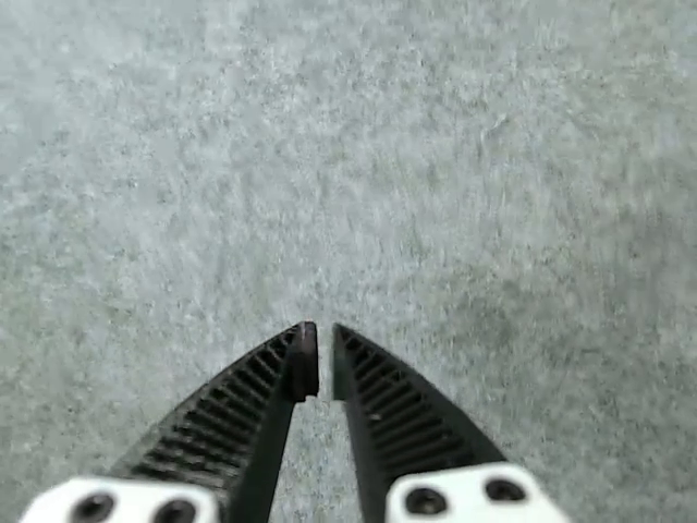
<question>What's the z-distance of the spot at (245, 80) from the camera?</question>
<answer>It's 25.0 centimetres away.</answer>
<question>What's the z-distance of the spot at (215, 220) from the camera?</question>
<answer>It's 23.3 centimetres away.</answer>
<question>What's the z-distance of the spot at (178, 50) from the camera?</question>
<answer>It's 26.2 centimetres away.</answer>
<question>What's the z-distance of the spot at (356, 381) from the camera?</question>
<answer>It's 10.7 centimetres away.</answer>
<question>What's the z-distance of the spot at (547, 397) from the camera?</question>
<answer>It's 19.0 centimetres away.</answer>
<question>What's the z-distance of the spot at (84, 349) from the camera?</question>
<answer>It's 22.8 centimetres away.</answer>
